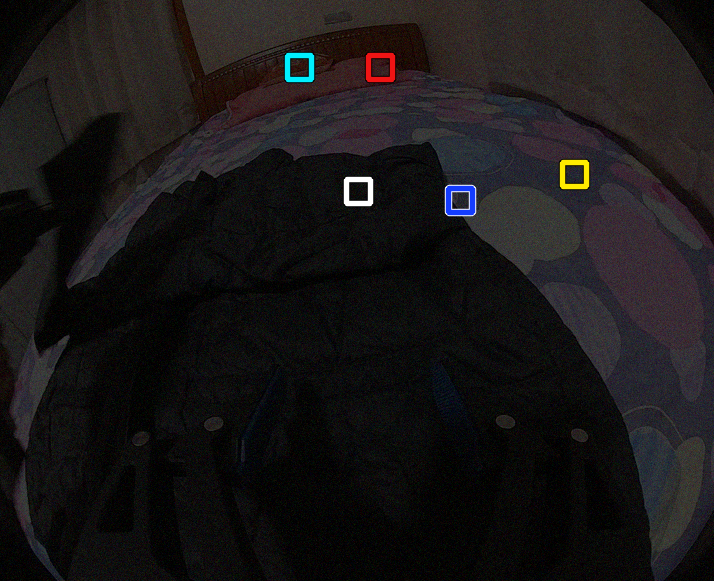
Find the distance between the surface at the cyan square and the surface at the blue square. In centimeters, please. approx 126.8 centimetres
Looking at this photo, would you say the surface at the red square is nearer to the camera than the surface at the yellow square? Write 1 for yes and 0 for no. 0
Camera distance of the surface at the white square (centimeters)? I'd say 24.1 centimetres.
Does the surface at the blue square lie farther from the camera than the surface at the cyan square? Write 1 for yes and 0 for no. 0
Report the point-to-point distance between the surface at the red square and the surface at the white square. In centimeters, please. Close to 123.7 centimetres.
